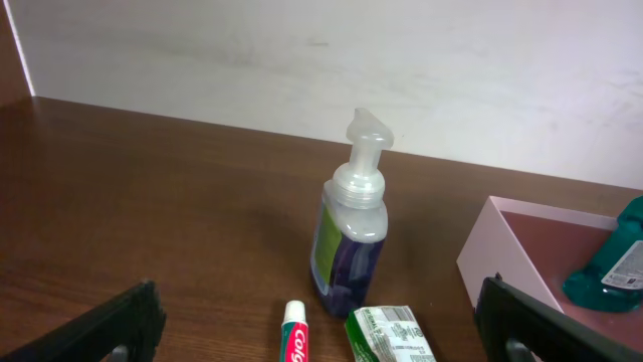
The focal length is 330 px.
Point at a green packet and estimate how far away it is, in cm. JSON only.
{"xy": [387, 338], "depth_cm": 23.8}
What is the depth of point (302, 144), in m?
0.60
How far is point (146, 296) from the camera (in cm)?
8.7
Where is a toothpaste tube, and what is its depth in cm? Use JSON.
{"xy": [293, 326], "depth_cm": 25.0}
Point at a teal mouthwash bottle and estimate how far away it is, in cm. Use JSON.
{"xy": [604, 287], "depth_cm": 32.2}
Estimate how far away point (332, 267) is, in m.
0.27
